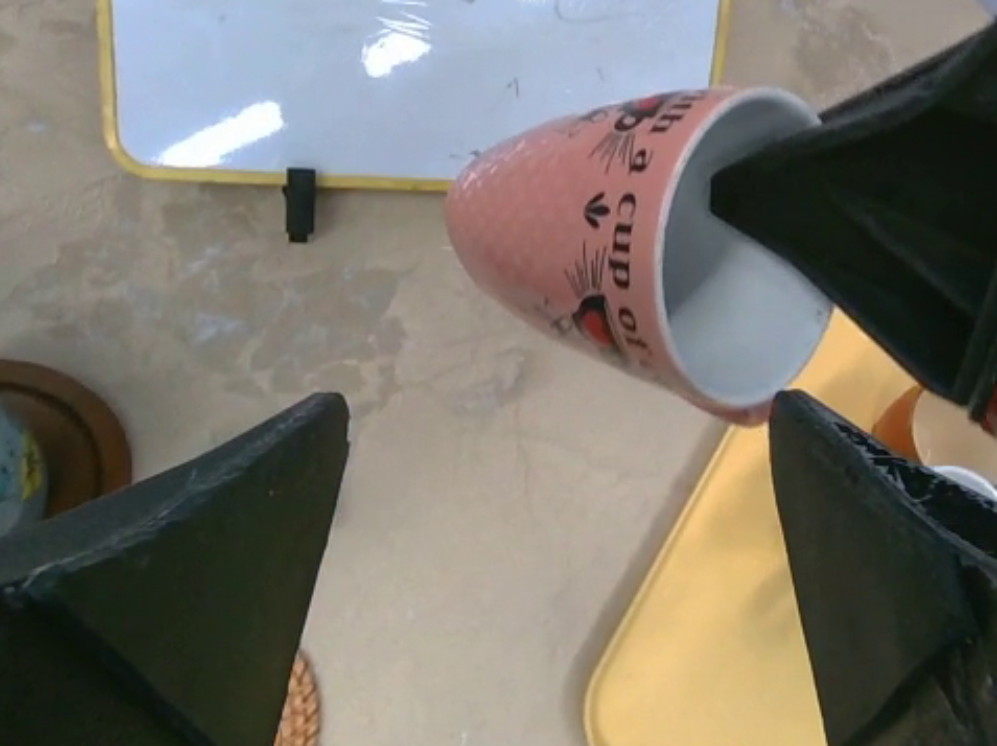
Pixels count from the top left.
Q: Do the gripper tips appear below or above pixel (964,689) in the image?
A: Above
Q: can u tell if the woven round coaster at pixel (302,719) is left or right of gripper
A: Left
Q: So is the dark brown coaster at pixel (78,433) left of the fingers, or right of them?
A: Left
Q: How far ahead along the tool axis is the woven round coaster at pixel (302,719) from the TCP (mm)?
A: 10mm
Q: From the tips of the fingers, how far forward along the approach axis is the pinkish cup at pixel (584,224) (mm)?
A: 37mm
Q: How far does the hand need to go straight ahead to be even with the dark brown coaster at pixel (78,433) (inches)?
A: 4.0in
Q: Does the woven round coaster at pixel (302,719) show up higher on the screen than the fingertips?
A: No
